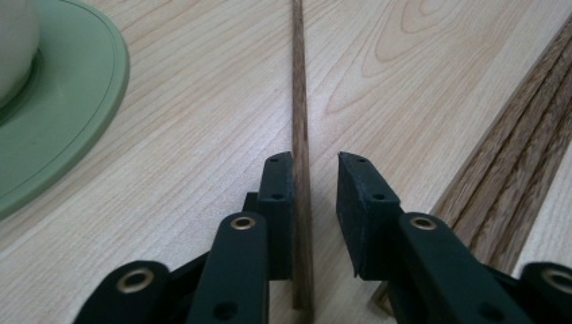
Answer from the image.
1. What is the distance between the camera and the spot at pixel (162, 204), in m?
I'd estimate 0.112 m.
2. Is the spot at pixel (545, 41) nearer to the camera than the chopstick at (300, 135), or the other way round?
Should be the chopstick at (300, 135).
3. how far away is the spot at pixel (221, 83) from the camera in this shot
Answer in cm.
14.4 cm.
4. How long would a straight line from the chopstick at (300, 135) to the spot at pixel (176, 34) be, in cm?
About 9.7 cm apart.
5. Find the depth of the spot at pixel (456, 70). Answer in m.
It's about 0.149 m away.
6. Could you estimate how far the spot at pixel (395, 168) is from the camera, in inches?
Approximately 4.7 in.
